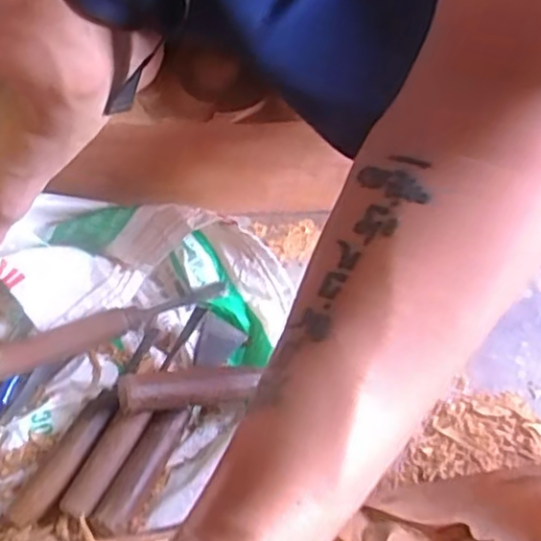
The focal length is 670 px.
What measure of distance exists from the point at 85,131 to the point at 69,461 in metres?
0.256

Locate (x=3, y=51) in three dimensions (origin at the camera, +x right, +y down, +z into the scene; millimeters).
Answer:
(-147, -121, 349)

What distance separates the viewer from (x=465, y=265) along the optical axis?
0.246 m

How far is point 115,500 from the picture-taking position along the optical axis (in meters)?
0.491

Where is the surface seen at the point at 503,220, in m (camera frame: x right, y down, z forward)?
(0.076, -0.017, 0.246)

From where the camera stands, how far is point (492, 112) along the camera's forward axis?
0.246 m

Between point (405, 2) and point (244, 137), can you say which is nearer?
point (405, 2)

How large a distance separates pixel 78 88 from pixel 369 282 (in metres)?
0.254

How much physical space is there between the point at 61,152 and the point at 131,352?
195mm

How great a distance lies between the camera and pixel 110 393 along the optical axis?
1.783ft

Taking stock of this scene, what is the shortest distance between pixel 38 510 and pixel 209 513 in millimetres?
312

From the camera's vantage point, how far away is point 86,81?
41.1 centimetres

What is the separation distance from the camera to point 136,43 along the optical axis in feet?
1.435

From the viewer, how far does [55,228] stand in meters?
0.558

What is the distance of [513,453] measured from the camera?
0.596m

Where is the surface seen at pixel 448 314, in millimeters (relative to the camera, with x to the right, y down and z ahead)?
(59, 15, 245)

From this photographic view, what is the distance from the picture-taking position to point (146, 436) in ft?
1.730

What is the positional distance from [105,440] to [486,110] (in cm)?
39.0

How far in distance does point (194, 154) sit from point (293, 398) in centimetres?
39.0
